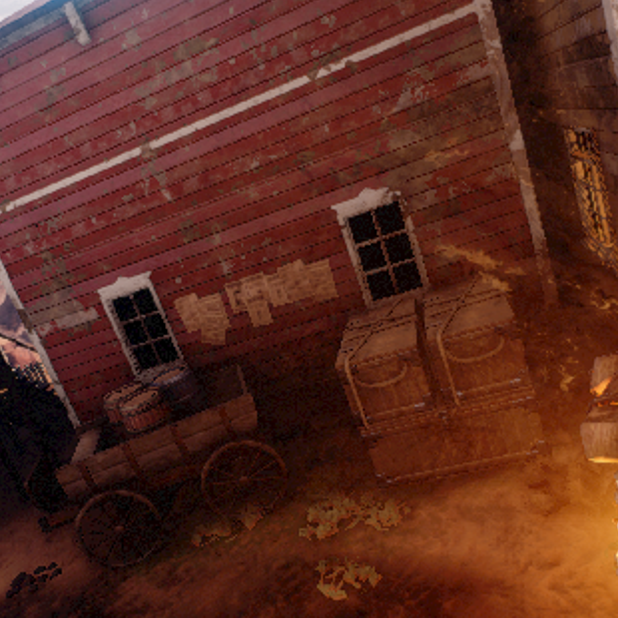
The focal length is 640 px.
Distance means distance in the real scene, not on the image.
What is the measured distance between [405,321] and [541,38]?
12.6 feet

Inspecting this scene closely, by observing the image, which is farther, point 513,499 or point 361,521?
point 361,521

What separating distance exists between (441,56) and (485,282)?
289cm

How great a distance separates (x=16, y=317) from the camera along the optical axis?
30.6m

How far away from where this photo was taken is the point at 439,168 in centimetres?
890

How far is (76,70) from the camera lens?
362 inches

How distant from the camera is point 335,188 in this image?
30.0 ft

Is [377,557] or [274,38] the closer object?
[377,557]

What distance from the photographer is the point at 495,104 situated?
28.2 feet

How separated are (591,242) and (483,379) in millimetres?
2390

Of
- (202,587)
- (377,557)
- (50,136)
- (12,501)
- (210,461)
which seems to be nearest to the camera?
(377,557)

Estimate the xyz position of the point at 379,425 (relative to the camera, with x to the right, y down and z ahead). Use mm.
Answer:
(840, 1449, 7745)

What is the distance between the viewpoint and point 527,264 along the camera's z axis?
909 cm

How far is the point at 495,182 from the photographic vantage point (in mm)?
8853

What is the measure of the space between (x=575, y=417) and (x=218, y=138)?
5.99 meters

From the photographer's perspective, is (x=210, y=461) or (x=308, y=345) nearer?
(x=210, y=461)

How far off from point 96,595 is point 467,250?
6785 mm

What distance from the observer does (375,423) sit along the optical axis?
7.75 metres

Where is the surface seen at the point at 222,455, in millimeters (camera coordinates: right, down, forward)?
(-1172, 1980, 8291)

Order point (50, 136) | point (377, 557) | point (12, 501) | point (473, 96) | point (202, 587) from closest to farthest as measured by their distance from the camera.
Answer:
point (377, 557) < point (202, 587) < point (473, 96) < point (50, 136) < point (12, 501)

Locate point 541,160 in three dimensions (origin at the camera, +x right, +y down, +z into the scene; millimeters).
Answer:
(3606, -2265, 10696)

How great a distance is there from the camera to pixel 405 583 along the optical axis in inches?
245

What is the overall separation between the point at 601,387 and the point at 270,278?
7260mm
